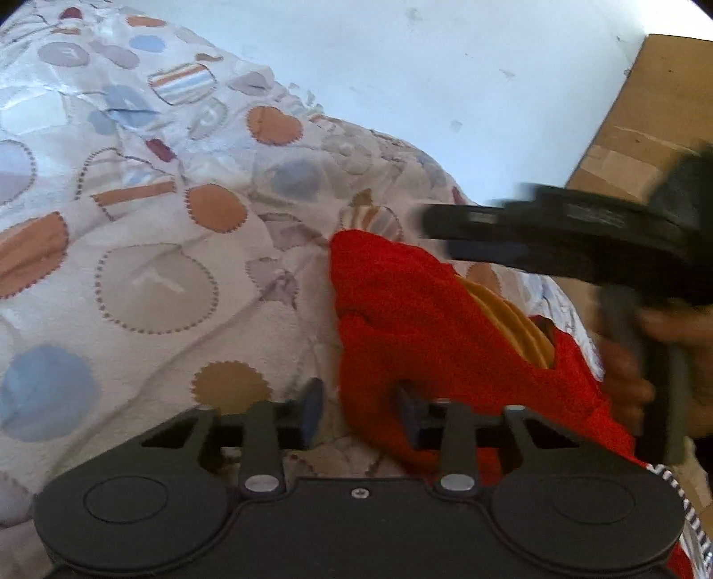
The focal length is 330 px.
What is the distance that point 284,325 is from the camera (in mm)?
179

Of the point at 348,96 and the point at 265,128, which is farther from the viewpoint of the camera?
the point at 348,96

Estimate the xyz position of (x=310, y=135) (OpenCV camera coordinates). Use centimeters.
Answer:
(-5.0, -17.3, 30.0)

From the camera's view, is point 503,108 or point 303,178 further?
point 503,108

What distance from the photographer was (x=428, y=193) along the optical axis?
40.4 cm

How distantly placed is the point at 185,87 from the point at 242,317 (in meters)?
0.27

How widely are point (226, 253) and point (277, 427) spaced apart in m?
0.14

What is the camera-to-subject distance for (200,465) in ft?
0.21

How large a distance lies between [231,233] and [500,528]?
214 mm

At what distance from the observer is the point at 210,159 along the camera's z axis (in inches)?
9.60

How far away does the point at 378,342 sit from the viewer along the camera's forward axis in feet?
0.53

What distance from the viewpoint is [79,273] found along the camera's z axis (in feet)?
0.38

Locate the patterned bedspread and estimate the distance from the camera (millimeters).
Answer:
[147, 276], 144 millimeters

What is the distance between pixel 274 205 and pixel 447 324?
0.17 meters

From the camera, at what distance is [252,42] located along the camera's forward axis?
2.728 feet

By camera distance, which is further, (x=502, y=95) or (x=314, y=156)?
(x=502, y=95)

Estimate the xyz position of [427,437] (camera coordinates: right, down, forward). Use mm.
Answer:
(20, 39, 94)

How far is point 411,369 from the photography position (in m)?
0.16

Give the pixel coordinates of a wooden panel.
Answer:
(660, 107)
